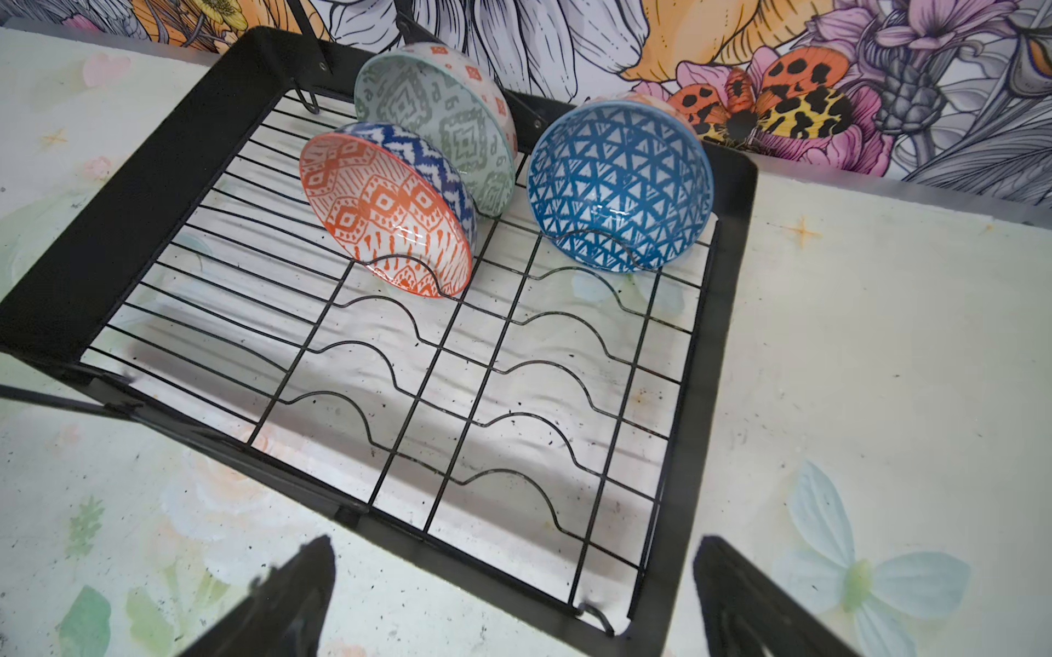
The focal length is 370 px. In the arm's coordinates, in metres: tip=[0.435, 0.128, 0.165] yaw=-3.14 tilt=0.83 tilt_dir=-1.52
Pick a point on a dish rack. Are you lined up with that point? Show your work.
Dish rack: at (148, 198)
Going straight down, the gripper lands at: (523, 522)
Offset right in the image ~ -0.271 m
Offset up in the image ~ 0.207 m
Image right, in the arm's axes = (cos(yaw), sin(yaw)) = (cos(-3.14), sin(-3.14)) = (-1.000, -0.002)
Image up, in the arm's axes = (-sin(yaw), cos(yaw)) = (0.002, -1.000)
Move = offset right * image right + offset up * image up = -0.271 * (-1.000, -0.002) + 0.207 * (0.002, -1.000) = (0.271, -0.206) m
Goal = tip + move = (0.435, 0.128) + (0.271, -0.206) = (0.706, -0.078) m
Distance to move = sqrt(0.271**2 + (-0.206)**2) = 0.340 m
Lined up (within 0.02 m)? 0.340 >= 0.02, so no
